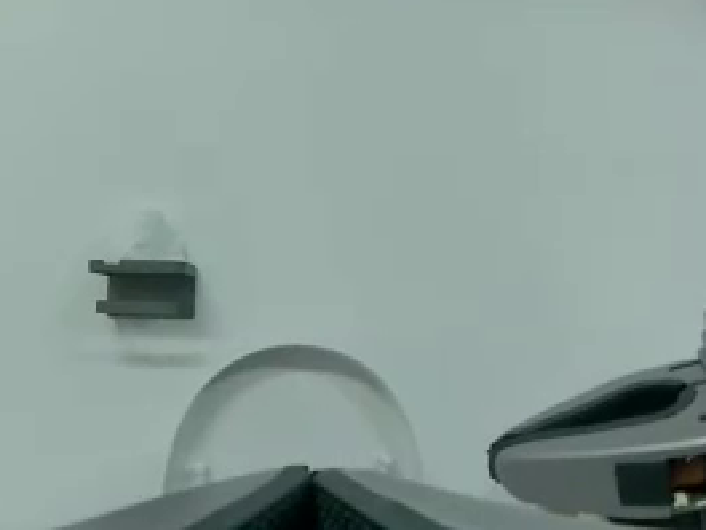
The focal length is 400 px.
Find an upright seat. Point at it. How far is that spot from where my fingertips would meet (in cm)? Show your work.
Where the fingertips would meet: at (335, 464), depth: about 11.0 cm
Upright seat: at (292, 402), depth: about 56.6 cm
Forward = object depth - fingertip depth = 56.6 - 11.0 = 45.6 cm
Right of the fingertips: about -2.9 cm
Down from the fingertips: about 12.5 cm
Straight-line distance = sqrt(forward^2 + right^2 + down^2) = sqrt(45.6^2 + (-2.9)^2 + 12.5^2) = 47.4 cm
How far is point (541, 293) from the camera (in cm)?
80.7
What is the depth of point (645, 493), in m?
0.115
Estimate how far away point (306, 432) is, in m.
0.558
